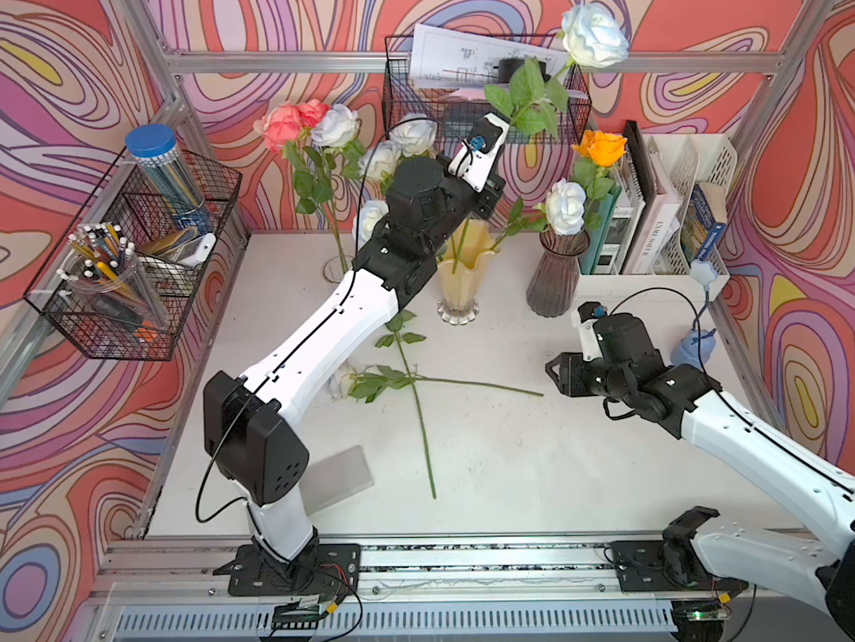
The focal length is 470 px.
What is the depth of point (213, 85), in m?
0.955
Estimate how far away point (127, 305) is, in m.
0.681
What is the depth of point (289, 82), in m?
0.965
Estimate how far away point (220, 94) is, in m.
0.970
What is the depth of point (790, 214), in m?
0.915
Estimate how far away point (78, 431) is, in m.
0.721
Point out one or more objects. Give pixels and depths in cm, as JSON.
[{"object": "blue colourful book", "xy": [703, 227], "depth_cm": 101.7}, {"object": "clear pen cup", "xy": [104, 273], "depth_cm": 58.8}, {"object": "white pink book", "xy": [666, 211], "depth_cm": 92.4}, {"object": "blue lid pencil jar", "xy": [154, 149], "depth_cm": 70.6}, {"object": "black wire side basket", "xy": [122, 283], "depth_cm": 62.7}, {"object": "aluminium base rail", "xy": [407, 590], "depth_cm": 73.2}]
